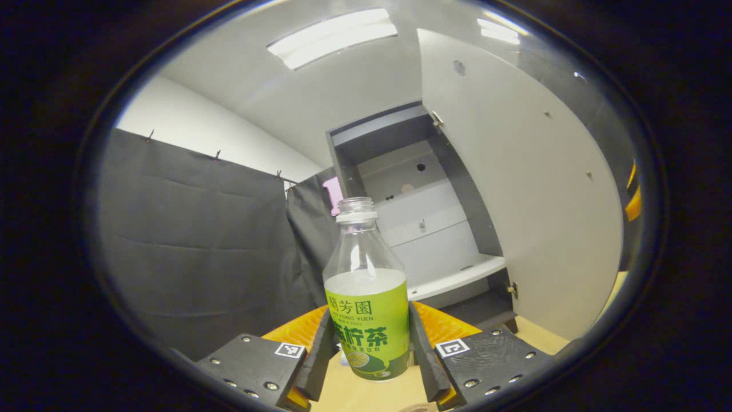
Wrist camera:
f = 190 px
3D distance between point (x=405, y=335) and the bottle at (x=366, y=309): 0.04 meters
point (x=408, y=327) camera range: 0.10 meters
depth of point (x=387, y=270): 0.10 meters
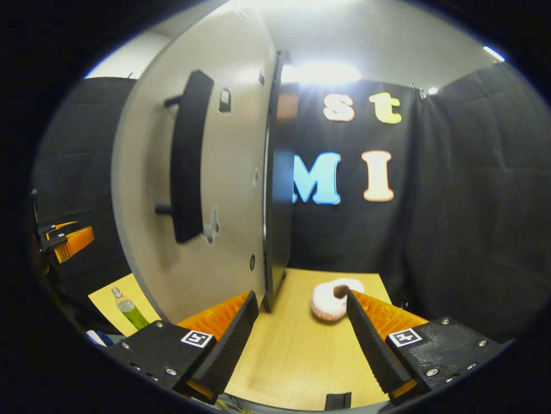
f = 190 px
3D distance between point (x=419, y=202) and point (x=423, y=199): 0.03 meters
point (x=423, y=199) camera range: 0.64 meters
depth of point (x=319, y=125): 0.90 meters
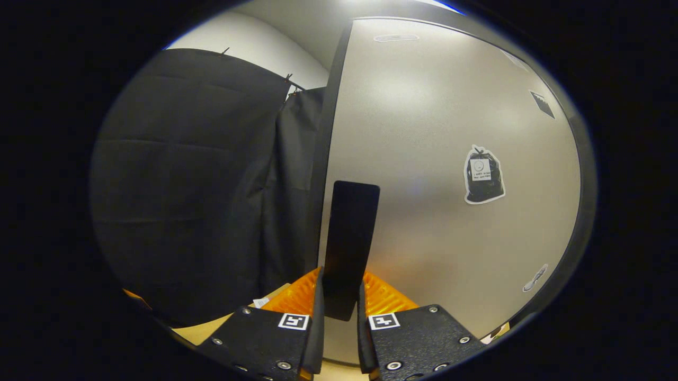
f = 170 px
3D distance between point (x=291, y=250) and the grey cabinet door at (x=435, y=174): 0.77 meters
the grey cabinet door at (x=435, y=174) camera range: 0.11 meters
depth of point (x=216, y=296): 0.52 meters
